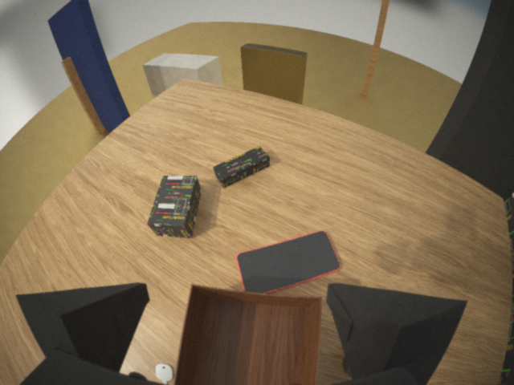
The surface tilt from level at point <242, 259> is 1 degree.
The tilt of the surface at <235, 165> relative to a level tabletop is 0 degrees.
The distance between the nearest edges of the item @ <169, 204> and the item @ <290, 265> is 8.0 centimetres.
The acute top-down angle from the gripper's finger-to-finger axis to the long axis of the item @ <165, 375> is 88 degrees.
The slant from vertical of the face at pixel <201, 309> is 0 degrees.
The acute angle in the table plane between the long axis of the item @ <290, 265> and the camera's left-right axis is 15 degrees.
